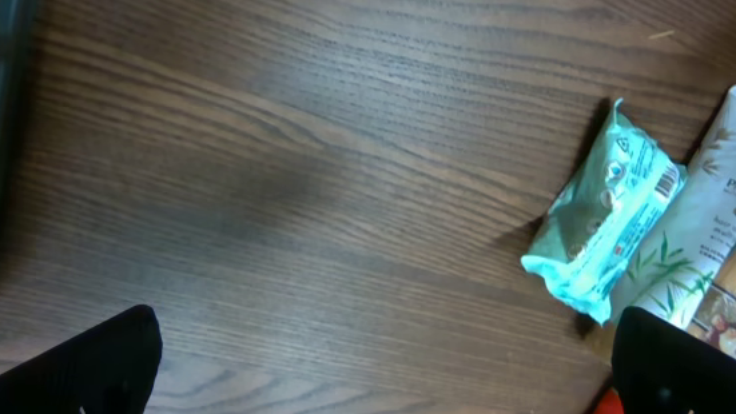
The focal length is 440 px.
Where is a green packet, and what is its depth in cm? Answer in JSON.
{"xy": [623, 188], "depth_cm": 26.1}
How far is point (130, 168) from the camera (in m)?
0.226
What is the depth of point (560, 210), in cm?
28.4
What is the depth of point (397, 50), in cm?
24.3
